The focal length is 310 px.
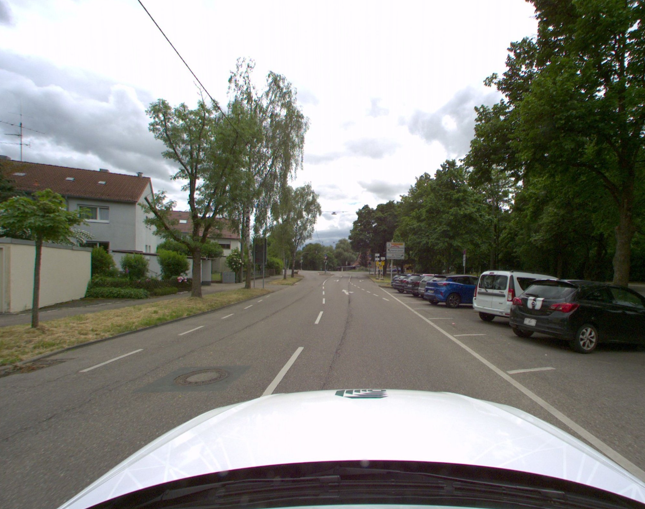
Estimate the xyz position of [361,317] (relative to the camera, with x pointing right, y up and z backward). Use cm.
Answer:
(135, -210, -1028)

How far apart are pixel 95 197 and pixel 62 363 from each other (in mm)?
24301

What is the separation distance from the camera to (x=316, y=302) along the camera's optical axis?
16.0 meters

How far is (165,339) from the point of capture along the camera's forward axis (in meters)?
8.14

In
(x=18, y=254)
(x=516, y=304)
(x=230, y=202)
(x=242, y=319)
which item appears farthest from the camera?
(x=230, y=202)

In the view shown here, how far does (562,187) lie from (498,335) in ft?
32.6

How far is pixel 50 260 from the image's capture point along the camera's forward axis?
13703mm

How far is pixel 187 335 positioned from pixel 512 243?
29.6m

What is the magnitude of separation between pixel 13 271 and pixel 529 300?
621 inches

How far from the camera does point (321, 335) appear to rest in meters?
7.67

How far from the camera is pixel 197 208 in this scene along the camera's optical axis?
56.2ft

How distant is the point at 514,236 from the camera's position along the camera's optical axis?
1181 inches

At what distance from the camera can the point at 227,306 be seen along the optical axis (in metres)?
15.8

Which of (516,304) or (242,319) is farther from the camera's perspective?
(242,319)

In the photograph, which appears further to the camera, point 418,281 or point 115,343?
point 418,281

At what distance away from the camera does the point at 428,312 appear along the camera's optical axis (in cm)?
1086

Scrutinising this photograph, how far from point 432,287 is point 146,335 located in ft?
35.7

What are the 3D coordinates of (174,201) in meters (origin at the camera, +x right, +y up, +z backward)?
(-6.40, 2.29, -14.78)

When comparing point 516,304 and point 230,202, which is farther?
point 230,202

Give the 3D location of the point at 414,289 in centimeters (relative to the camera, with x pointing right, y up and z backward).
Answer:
(564, -207, -1826)

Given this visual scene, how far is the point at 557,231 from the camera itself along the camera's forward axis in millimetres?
16509

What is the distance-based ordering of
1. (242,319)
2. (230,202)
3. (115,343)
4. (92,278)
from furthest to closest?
(92,278)
(230,202)
(242,319)
(115,343)

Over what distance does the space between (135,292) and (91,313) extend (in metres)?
6.05
